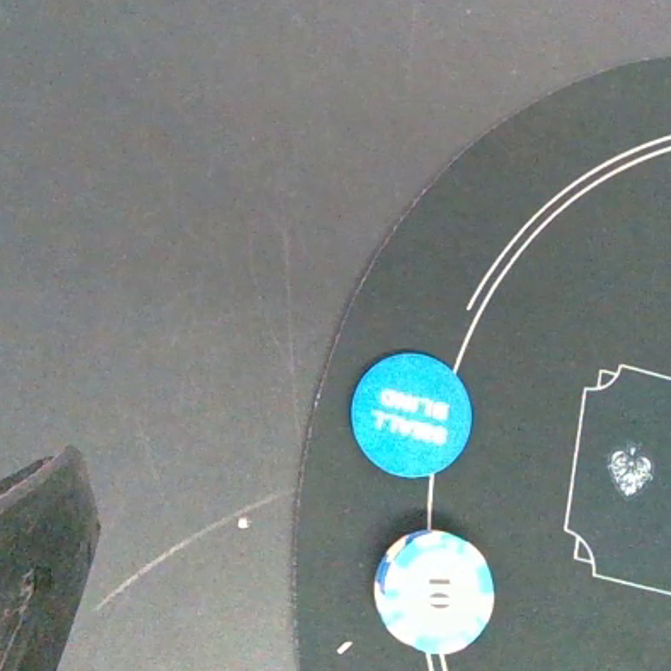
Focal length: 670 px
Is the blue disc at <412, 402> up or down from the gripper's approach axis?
down

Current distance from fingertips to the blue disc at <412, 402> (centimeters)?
17.3 cm

